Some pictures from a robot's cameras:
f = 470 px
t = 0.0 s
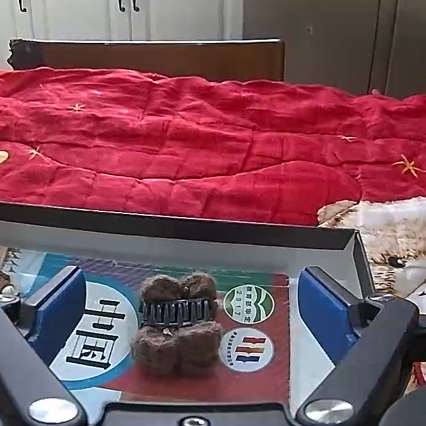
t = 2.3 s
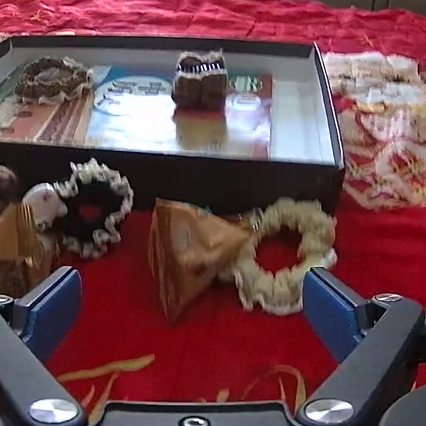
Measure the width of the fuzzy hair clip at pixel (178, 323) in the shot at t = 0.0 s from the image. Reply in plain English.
The physical width of the fuzzy hair clip at pixel (178, 323) in the shot at t = 0.0 s comes out to 38 mm.
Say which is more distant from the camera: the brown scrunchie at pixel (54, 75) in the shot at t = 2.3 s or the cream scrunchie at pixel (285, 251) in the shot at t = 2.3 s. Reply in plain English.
Between the brown scrunchie at pixel (54, 75) in the shot at t = 2.3 s and the cream scrunchie at pixel (285, 251) in the shot at t = 2.3 s, the greater distance from the camera belongs to the brown scrunchie.
